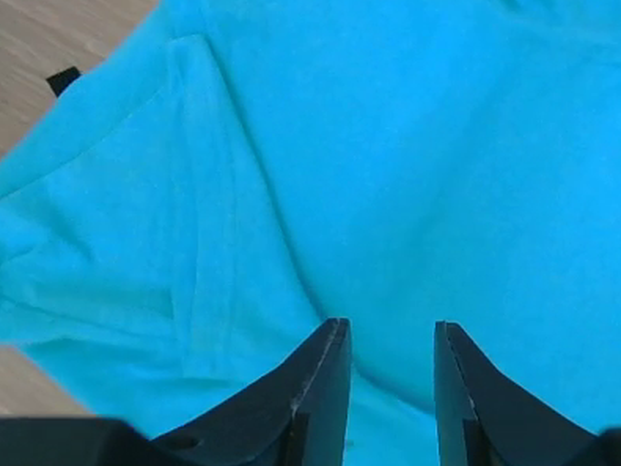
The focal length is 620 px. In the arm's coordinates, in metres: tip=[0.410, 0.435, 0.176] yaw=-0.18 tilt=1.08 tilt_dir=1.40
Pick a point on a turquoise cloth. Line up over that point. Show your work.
Turquoise cloth: pixel (400, 112)
Spot straight below the gripper: (398, 363)
Offset right in the image ≈ 0.000 m
Offset up in the image ≈ 0.125 m
Image right, in the arm's axes = (cos(yaw), sin(yaw)) = (cos(-0.18), sin(-0.18)) = (0.984, -0.179)
Image up, in the arm's axes = (-sin(yaw), cos(yaw)) = (0.179, 0.984)
Move = offset right · image right + offset up · image up = 0.000 · (0.984, -0.179) + 0.125 · (0.179, 0.984) = (0.022, 0.123) m
New position = tip + move = (0.410, 0.435) + (0.022, 0.123) = (0.432, 0.558) m
Length of the move = √(0.022² + 0.123²) = 0.125 m
Lined up before the move (within 0.02 m)? 0.125 ≥ 0.02, so no
